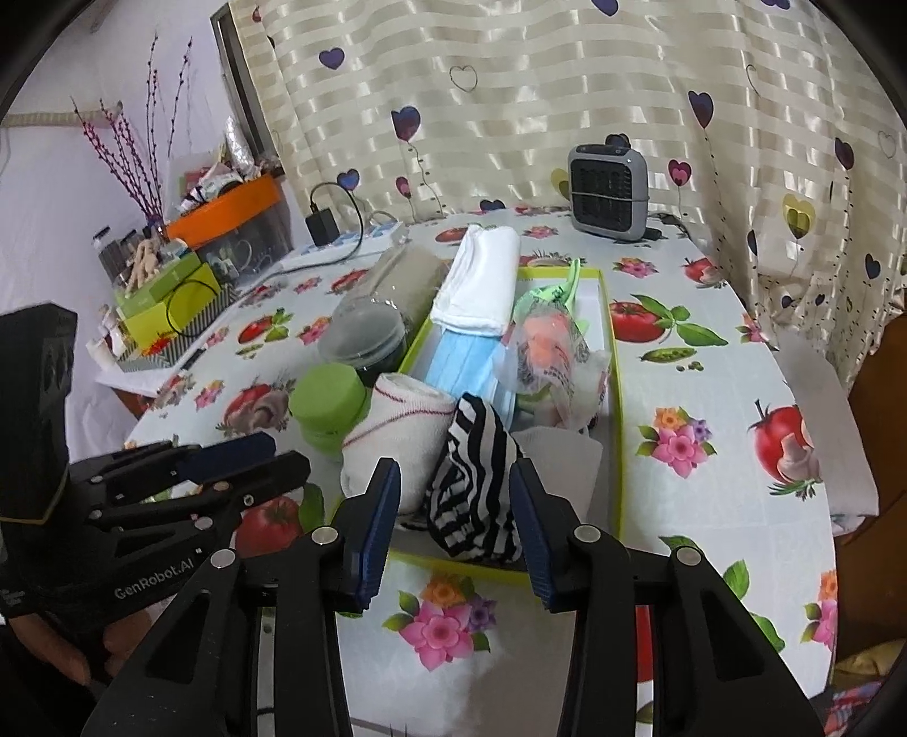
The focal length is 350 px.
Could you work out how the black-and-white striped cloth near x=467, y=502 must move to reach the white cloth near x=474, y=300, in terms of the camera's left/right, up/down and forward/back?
0.7 cm to the right / 10.5 cm up / 6.8 cm forward
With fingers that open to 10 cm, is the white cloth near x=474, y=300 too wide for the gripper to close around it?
No
